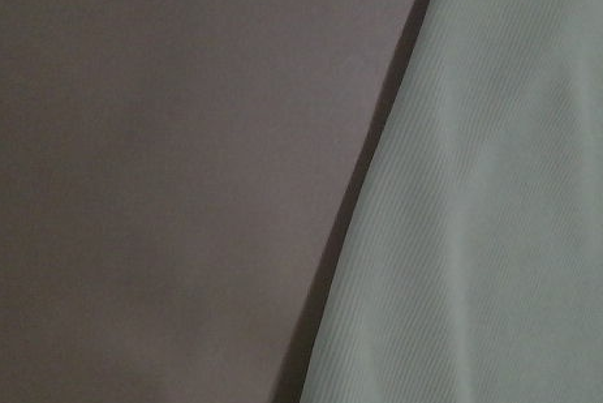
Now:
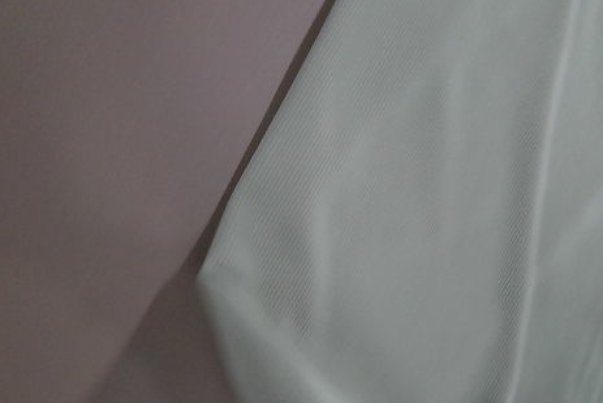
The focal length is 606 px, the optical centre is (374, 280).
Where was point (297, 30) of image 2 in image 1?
[319, 232]
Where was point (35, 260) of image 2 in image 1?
out of view
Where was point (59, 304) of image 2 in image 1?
out of view
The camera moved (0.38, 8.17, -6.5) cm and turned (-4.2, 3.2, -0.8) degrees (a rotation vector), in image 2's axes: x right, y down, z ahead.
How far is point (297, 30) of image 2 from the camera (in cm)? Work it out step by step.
Match in image 1: (319, 232)
Lens distortion: small
Corrected for the turn = (319, 232) rotated by (4.2, -3.2, 0.8) degrees = (285, 185)
Disparity in y = 185 - 30 = 155 px
Pixels from centre = 185 - 280 = -95 px
Depth = (focal length * move down - pixels from centre * move ahead) / disparity = (606 * 8.17 - (-95) * (-6.5)) / 155 = (4951.02 - 617.5) / 155 = 4333.52 / 155 = 28.0 cm
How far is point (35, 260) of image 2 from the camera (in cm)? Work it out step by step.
Match in image 1: out of view, so can't triangulate
Depth ≈ 23.1 cm
